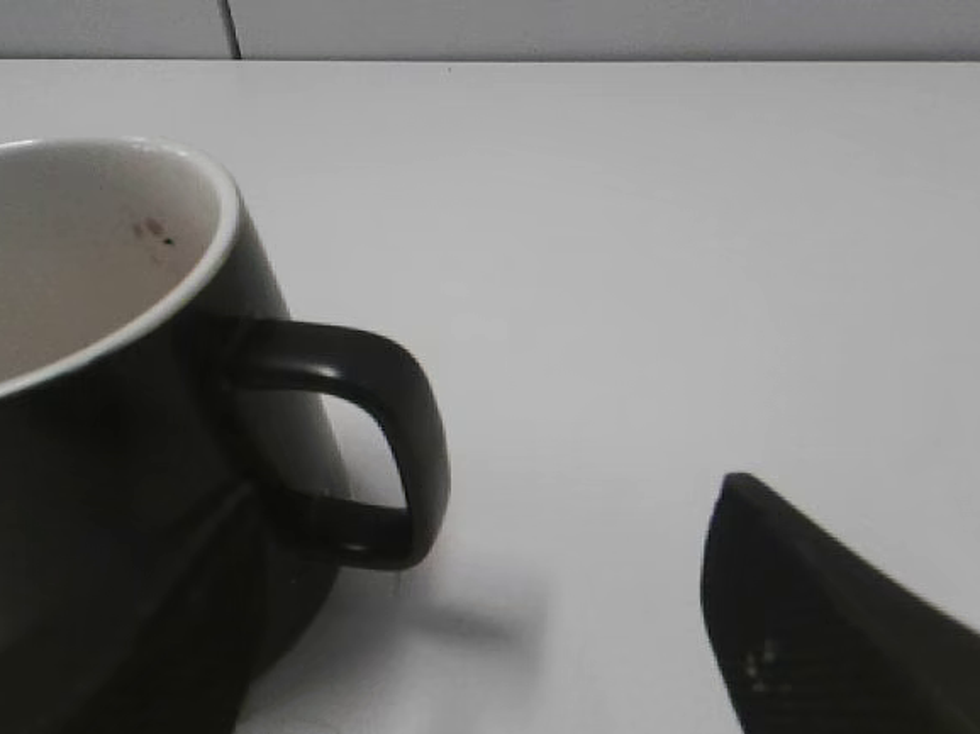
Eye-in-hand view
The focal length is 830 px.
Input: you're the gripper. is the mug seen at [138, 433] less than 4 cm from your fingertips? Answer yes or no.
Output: no
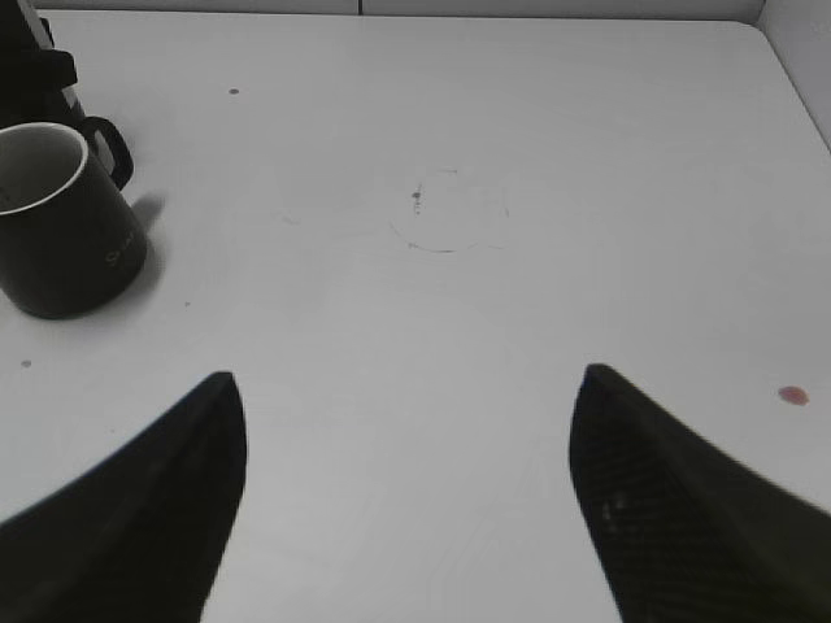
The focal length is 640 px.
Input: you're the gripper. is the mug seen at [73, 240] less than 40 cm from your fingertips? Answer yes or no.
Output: yes
